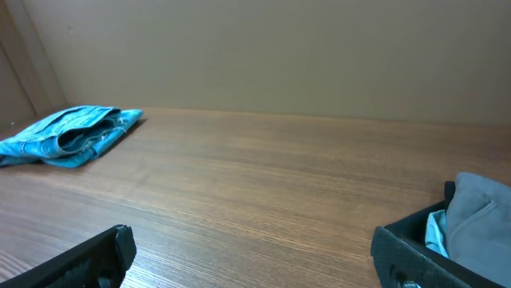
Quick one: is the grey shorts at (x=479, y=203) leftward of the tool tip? no
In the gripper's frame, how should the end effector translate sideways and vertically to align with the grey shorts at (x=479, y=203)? right by 24.5 cm; down by 10.5 cm
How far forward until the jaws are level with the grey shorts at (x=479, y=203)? about 15.7 cm
